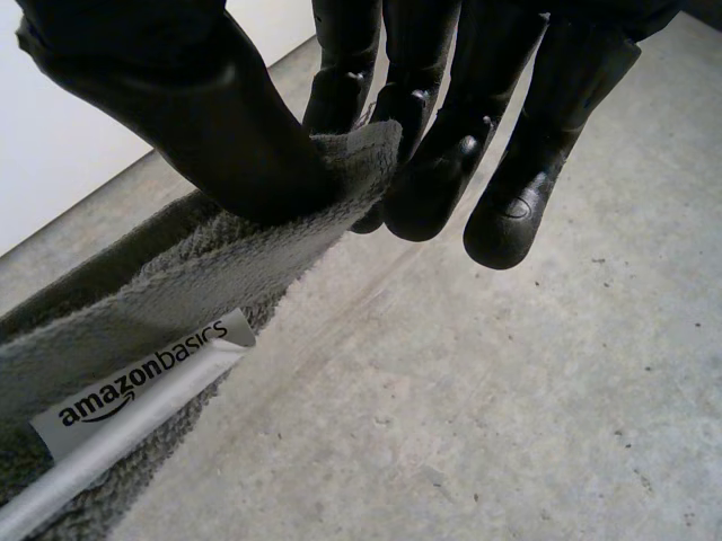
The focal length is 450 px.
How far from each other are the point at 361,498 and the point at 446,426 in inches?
7.17

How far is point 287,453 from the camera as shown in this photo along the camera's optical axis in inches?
29.37

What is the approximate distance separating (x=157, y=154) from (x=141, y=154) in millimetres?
33

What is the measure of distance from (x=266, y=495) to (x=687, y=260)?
892 millimetres

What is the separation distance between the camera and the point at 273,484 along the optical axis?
729 millimetres

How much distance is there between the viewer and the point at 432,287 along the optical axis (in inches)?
33.34

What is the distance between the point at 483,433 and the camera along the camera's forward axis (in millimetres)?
749

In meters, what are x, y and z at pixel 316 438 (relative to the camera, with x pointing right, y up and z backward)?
(-0.069, -0.293, -0.753)

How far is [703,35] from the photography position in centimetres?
106.7

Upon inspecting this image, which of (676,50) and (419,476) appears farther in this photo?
(676,50)

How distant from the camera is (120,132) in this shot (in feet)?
2.899

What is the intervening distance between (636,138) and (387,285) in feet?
2.137

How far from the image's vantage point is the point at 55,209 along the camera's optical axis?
0.898 m

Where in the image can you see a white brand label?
(147,382)

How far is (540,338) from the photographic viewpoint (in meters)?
0.807

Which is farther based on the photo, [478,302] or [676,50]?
[676,50]

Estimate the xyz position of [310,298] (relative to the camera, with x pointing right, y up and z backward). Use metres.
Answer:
(-0.088, -0.059, -0.846)
